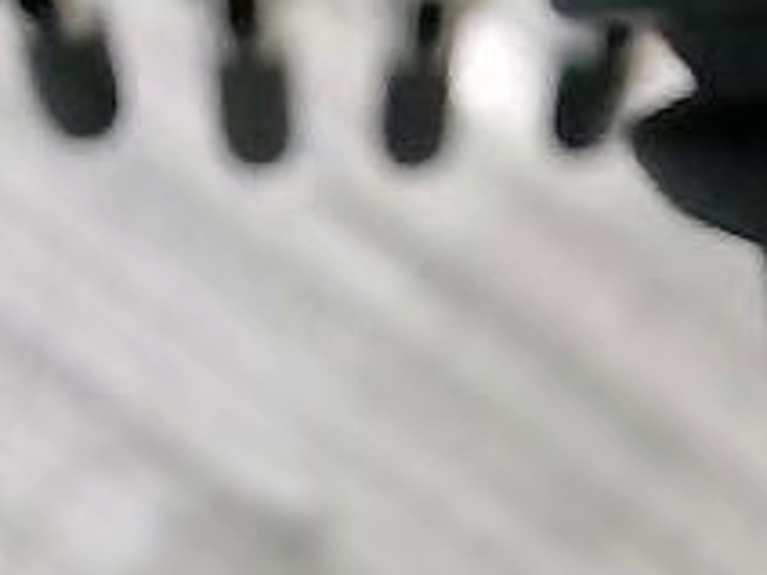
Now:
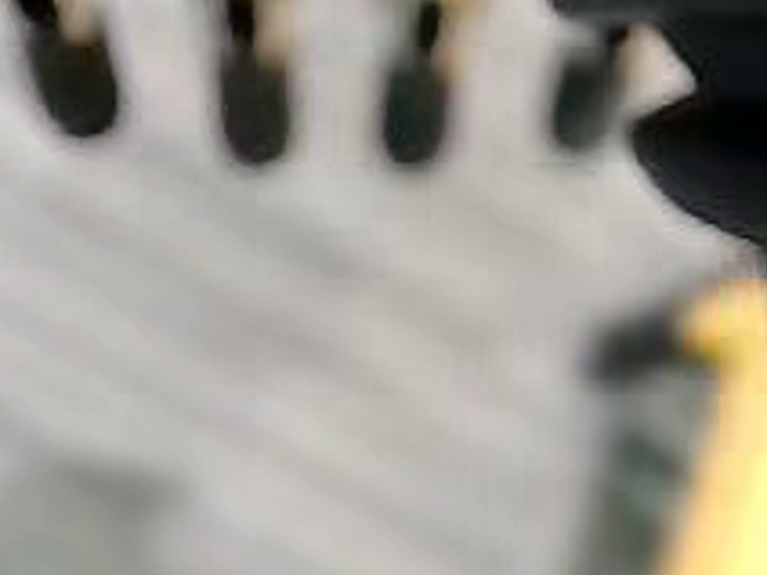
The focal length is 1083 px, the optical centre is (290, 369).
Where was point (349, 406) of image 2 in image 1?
out of view
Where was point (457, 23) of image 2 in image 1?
on the gripper
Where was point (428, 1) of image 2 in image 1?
on the gripper
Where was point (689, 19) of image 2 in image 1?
on the gripper
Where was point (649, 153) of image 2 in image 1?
on the gripper
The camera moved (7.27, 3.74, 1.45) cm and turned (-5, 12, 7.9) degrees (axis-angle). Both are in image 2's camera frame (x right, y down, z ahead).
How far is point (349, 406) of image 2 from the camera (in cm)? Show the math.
In image 1: out of view, so can't triangulate
Depth ≈ 60.8 cm
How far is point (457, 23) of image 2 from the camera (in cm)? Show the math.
In image 1: it moves with the camera, so can't triangulate
Depth ≈ 14.8 cm
